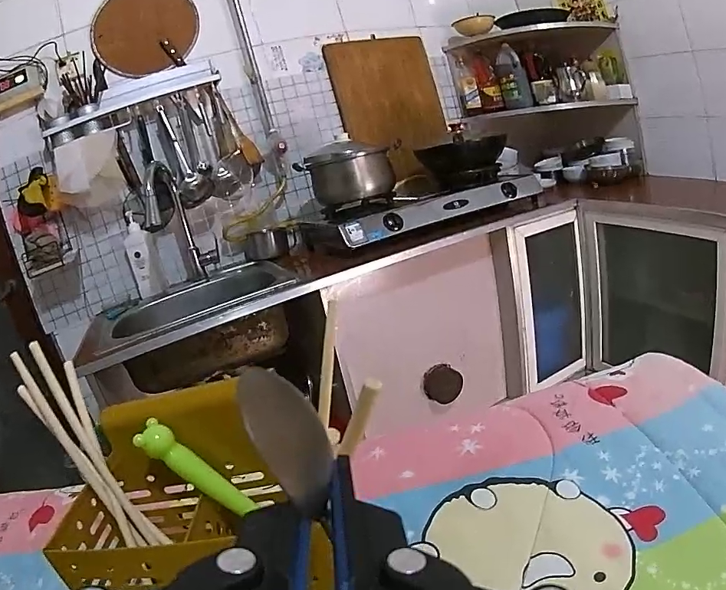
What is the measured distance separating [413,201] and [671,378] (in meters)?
1.029

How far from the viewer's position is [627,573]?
215 millimetres

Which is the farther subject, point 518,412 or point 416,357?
point 416,357

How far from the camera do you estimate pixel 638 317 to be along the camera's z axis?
1338 millimetres

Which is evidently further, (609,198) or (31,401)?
(609,198)

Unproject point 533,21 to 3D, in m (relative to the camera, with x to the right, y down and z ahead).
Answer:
(0.687, -1.083, 1.548)

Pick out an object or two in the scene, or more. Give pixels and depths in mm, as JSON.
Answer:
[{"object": "cartoon-print quilt", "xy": [661, 533], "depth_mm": 233}, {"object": "green bear-topped utensil", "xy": [194, 464], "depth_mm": 225}, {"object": "grey spoon", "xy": [282, 437], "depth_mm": 110}, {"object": "steel sink", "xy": [194, 311], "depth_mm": 1093}, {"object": "yellow slotted utensil holder", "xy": [163, 518], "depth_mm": 246}, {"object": "pot", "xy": [355, 173], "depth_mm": 1287}]

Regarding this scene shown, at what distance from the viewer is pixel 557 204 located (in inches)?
54.86

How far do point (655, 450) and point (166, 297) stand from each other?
131.3 cm

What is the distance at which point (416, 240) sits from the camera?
123.7 centimetres

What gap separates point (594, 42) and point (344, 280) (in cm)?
150.9

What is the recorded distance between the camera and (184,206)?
1381 millimetres

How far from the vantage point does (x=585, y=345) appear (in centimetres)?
156.6

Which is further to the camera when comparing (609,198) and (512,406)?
(609,198)

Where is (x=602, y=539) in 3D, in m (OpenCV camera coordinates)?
(0.160, 0.151, 0.248)

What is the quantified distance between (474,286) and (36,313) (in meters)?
1.418

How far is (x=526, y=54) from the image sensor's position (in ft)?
5.524

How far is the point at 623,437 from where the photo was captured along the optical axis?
330 mm
